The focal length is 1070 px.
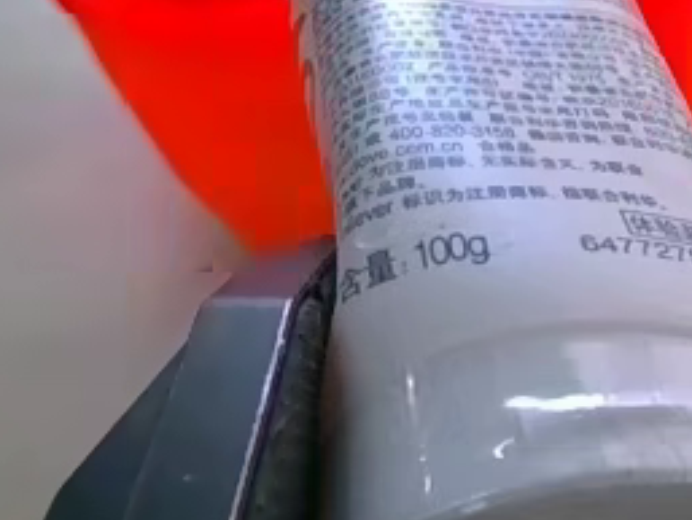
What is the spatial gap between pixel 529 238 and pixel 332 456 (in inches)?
0.85

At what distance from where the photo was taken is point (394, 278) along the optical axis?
8.2cm

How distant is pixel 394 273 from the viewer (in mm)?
83

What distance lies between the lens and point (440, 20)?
0.11m

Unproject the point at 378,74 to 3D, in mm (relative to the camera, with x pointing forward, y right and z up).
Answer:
(103, 3, 18)

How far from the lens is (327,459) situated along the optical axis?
0.08 meters

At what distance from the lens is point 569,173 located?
8.6 centimetres

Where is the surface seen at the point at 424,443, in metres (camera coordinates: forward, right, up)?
(0.070, 0.005, -0.012)

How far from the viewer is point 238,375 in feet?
0.24

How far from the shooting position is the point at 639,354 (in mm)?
71

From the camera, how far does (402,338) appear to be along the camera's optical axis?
0.254 feet

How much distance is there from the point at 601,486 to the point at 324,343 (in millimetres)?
29

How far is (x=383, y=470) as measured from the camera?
7.1cm

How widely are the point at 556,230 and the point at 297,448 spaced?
2.5 centimetres

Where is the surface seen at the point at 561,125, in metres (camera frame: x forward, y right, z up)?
(0.091, 0.019, 0.012)

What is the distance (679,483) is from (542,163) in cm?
3.2
